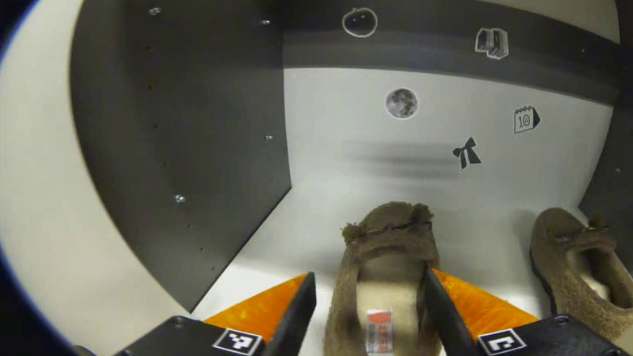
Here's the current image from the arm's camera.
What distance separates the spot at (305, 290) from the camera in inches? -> 5.3 inches or so.
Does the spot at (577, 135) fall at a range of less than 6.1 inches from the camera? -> No
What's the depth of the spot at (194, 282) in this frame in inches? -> Estimated at 8.1 inches.
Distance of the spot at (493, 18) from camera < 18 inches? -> Yes
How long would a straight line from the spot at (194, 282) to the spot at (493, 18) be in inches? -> Close to 18.7 inches.
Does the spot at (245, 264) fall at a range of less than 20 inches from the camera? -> Yes
